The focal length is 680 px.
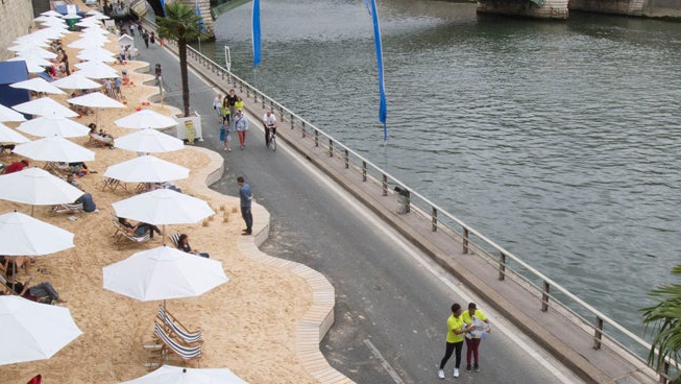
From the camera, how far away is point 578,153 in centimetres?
2782

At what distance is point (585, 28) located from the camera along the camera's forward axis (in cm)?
7366

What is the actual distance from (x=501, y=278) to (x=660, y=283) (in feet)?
18.3

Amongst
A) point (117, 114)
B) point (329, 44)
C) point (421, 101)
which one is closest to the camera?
point (117, 114)

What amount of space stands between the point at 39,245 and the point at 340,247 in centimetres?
639

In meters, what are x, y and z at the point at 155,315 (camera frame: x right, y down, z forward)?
(-3.38, 2.27, 13.30)

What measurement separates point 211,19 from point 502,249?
186ft

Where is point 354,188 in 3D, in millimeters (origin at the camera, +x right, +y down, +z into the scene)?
(437, -123, 19914)

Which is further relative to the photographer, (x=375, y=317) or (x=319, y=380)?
(x=375, y=317)

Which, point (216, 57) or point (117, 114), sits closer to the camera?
point (117, 114)

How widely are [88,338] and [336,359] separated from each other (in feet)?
14.5

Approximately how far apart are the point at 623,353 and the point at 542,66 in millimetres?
41827

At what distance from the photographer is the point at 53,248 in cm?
1314

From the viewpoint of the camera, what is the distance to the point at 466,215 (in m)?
21.5

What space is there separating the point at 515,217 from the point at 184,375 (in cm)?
1493

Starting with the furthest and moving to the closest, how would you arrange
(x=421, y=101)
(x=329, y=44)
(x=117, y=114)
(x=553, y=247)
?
(x=329, y=44) > (x=421, y=101) > (x=117, y=114) > (x=553, y=247)

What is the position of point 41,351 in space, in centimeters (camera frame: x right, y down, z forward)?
(-393, 209, 972)

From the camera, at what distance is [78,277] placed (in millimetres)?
15148

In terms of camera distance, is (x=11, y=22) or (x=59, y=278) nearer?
(x=59, y=278)

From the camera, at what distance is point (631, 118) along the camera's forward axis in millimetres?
33469

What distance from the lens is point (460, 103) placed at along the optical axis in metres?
38.2

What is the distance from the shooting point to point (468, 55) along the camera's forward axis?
5700 cm

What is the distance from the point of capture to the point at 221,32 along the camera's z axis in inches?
2925
